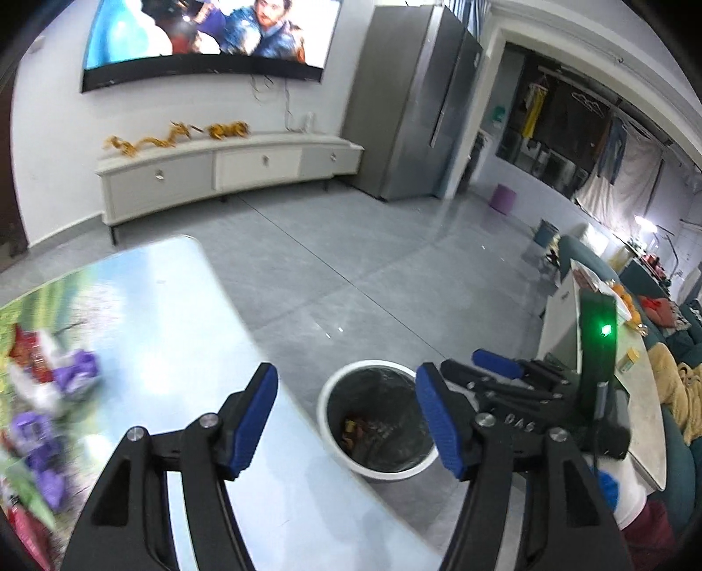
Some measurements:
Query: What's the depth to the white TV cabinet at <228, 171>?
Result: 1.27 m
Query: What's the depth to the spot at pixel <151, 113>?
Result: 0.89 m
Query: What's the depth to the table at <166, 316>?
Result: 0.26 m
Query: What's the depth to the white trash bin at <333, 397>?
Result: 0.49 m
